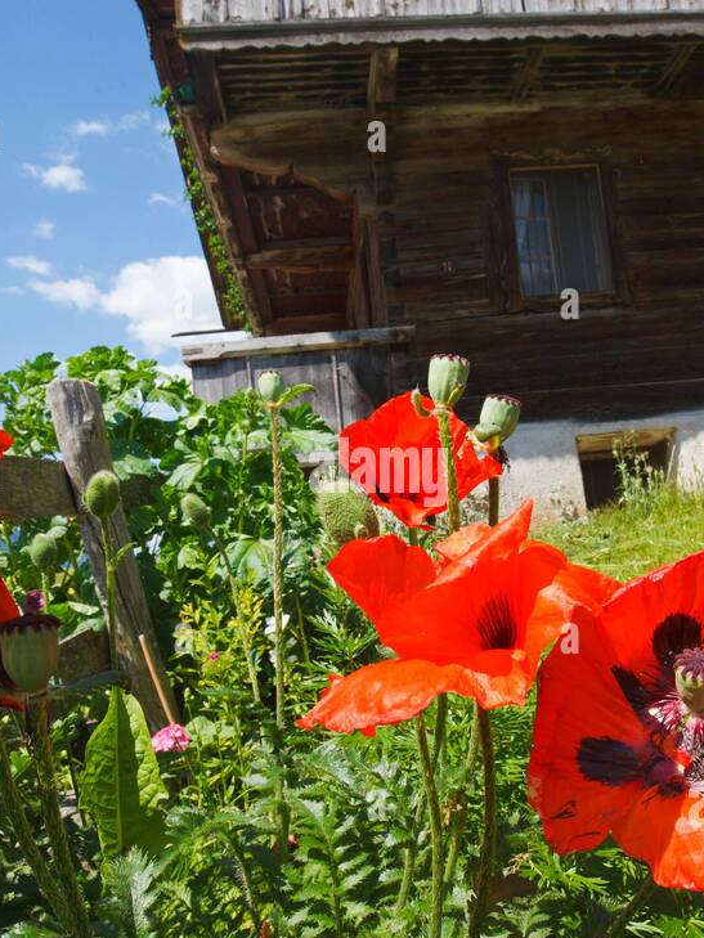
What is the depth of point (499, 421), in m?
0.98
